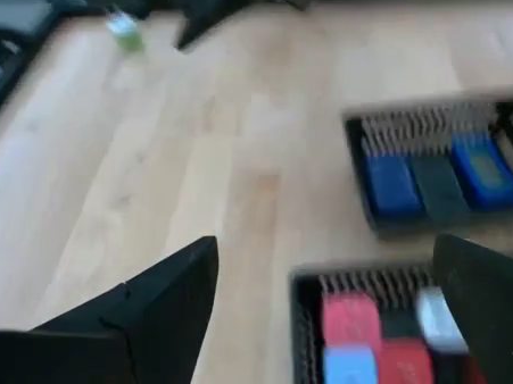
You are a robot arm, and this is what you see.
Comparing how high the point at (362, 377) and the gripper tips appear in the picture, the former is lower.
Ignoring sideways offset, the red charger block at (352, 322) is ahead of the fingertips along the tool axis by 89 mm.
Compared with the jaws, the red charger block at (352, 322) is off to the right.
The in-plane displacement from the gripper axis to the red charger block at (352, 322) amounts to 28 mm right and 104 mm down.
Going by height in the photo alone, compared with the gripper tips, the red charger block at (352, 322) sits lower.
